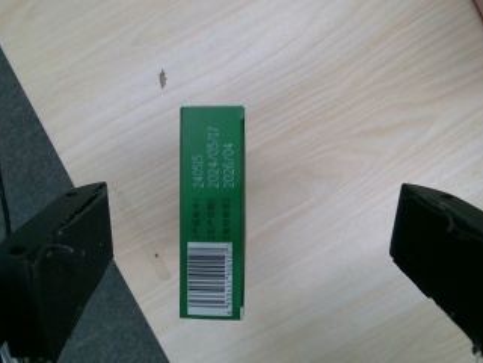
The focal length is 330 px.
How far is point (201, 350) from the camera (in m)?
0.28
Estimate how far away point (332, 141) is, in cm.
28.0
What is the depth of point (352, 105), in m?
0.28
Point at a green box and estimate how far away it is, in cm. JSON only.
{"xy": [212, 126], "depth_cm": 13.7}
